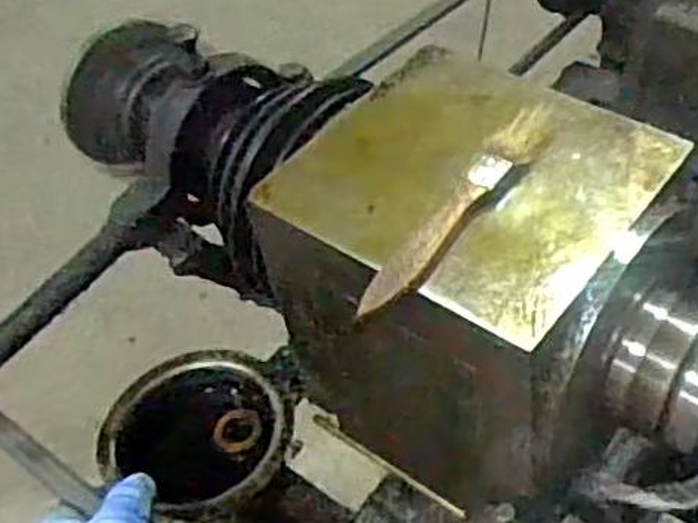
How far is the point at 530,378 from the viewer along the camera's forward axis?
389 mm

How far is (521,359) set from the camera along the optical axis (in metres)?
0.38

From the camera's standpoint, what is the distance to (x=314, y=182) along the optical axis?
1.517 ft

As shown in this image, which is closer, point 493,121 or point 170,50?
point 493,121

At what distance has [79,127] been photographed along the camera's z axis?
0.64 meters

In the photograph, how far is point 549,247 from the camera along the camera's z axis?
40.7 centimetres

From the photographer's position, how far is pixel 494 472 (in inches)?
19.21

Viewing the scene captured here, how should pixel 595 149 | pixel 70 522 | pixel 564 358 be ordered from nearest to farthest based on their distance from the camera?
pixel 564 358 → pixel 595 149 → pixel 70 522

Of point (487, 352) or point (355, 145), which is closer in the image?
point (487, 352)

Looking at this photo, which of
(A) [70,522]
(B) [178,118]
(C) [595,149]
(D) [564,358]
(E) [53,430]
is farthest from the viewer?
(E) [53,430]

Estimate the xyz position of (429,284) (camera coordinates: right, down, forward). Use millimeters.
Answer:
(36, 10, 402)

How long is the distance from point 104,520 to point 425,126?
0.27m

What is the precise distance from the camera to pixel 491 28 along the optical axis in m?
1.72

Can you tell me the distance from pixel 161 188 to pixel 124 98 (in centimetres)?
7.4

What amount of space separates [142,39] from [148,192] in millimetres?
98

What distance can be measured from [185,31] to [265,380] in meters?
0.27

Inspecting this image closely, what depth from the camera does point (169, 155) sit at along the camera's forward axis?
1.931 ft

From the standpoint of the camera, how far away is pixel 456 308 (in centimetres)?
39.0

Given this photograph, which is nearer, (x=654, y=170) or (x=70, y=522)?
(x=654, y=170)

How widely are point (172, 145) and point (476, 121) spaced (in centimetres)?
20.7

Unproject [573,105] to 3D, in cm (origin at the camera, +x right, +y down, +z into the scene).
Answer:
(12.1, -8.5, 47.5)

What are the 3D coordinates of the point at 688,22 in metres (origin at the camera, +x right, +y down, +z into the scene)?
(0.229, -0.161, 0.580)

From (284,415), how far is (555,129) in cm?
32.8
